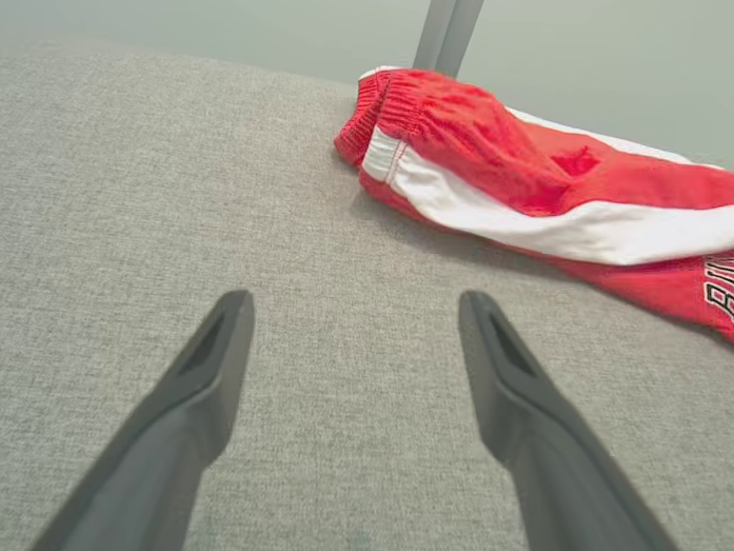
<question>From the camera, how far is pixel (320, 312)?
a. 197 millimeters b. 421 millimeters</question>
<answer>a.</answer>
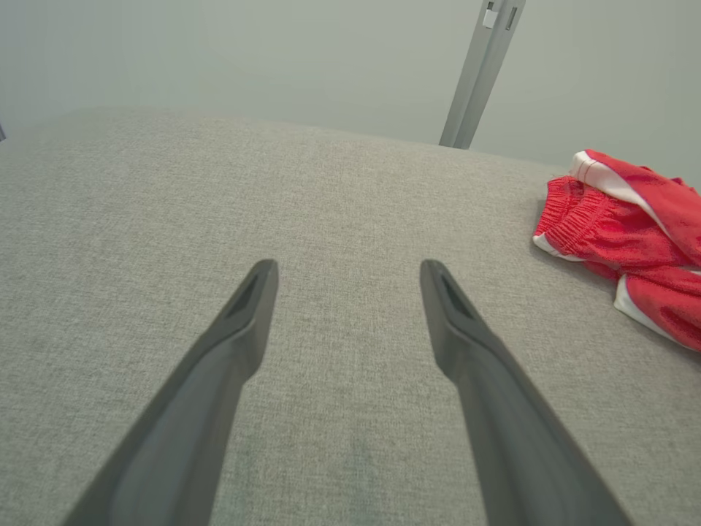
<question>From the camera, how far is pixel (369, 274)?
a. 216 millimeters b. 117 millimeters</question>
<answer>a.</answer>
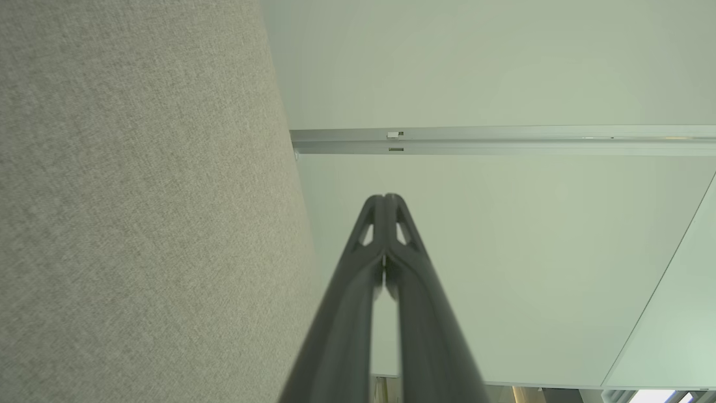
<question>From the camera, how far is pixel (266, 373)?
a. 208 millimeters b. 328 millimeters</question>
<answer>b.</answer>
